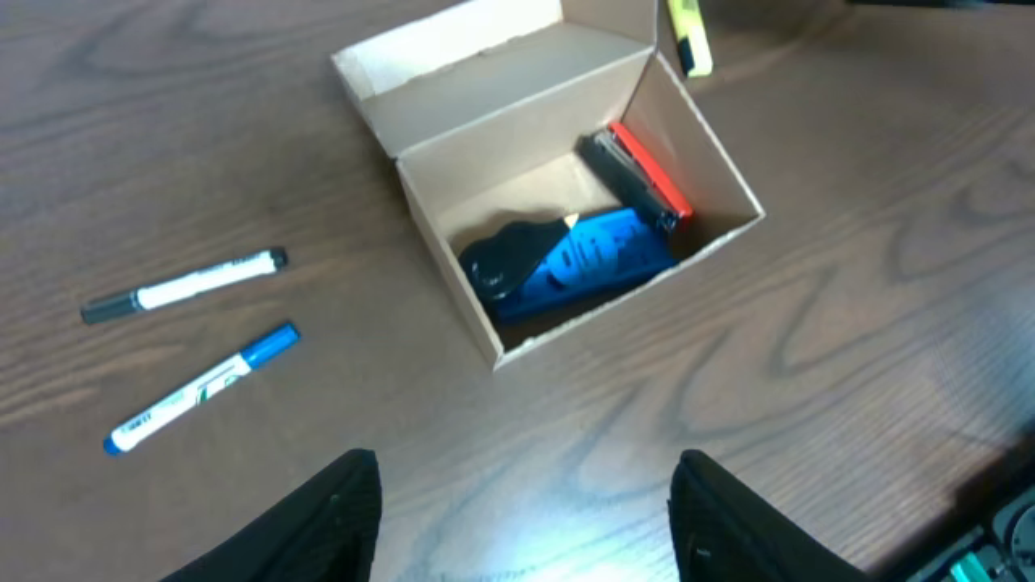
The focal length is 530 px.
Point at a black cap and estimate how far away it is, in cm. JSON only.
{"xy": [117, 306], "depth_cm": 36.4}
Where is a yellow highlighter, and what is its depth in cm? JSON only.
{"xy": [691, 39], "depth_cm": 45.6}
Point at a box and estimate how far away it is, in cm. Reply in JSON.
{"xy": [502, 78], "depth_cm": 37.4}
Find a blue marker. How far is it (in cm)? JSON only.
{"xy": [264, 350], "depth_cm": 36.6}
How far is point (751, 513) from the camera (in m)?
0.07
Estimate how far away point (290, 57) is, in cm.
43.5
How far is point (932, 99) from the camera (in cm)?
48.5
